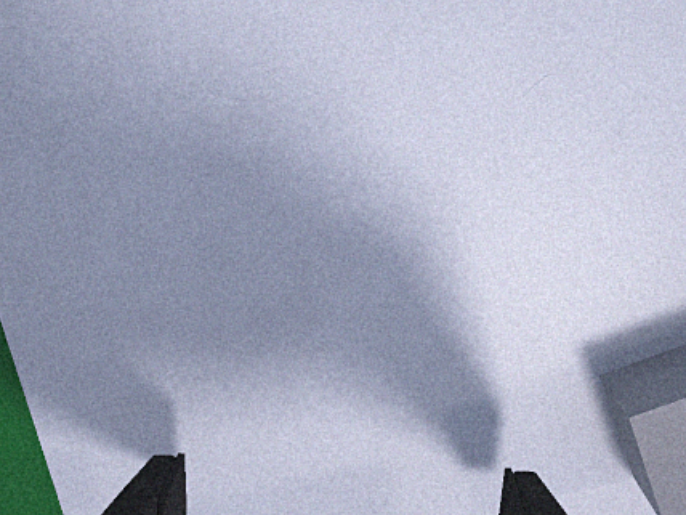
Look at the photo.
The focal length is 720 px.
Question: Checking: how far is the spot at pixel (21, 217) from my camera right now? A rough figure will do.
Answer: It's 16 cm away.

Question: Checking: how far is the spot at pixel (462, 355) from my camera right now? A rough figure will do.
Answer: It's 17 cm away.

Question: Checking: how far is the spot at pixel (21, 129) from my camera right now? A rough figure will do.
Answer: It's 16 cm away.

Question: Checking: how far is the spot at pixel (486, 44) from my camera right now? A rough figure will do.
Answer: It's 15 cm away.

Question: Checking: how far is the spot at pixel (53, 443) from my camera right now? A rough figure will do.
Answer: It's 18 cm away.

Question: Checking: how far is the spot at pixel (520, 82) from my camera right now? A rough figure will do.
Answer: It's 15 cm away.

